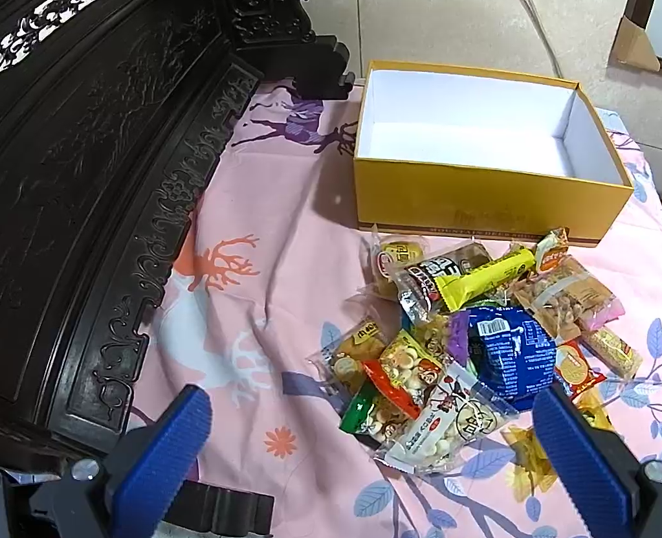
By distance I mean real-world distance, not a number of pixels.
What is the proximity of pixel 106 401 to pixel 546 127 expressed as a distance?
70.4 centimetres

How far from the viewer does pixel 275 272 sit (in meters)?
0.467

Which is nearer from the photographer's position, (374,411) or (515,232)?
(374,411)

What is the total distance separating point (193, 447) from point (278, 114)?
2.095 feet

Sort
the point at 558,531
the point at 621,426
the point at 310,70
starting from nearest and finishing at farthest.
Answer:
the point at 558,531, the point at 621,426, the point at 310,70

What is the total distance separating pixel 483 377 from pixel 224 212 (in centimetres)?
38.7

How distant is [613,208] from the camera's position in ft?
1.244

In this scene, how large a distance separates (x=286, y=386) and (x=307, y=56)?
1.697ft

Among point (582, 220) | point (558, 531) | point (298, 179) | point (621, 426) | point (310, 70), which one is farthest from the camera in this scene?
point (310, 70)

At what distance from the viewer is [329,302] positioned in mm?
450

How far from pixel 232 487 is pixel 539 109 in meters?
0.653

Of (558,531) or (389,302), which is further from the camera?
(389,302)

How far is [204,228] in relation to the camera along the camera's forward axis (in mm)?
509

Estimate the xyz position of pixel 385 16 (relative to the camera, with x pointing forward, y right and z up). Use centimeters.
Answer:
(59.1, 8.5, 44.2)

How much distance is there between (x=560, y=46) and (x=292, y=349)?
2.226ft

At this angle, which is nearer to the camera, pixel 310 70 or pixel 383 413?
pixel 383 413

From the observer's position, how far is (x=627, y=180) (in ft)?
1.176

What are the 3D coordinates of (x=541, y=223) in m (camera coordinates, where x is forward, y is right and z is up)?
(0.427, 0.250, 0.056)

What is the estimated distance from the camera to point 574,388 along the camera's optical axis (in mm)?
332

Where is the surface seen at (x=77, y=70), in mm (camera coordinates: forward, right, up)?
(294, -251, 191)

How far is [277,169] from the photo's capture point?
57.9 cm

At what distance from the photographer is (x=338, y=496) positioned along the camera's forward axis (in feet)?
1.049

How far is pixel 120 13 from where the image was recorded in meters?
0.325
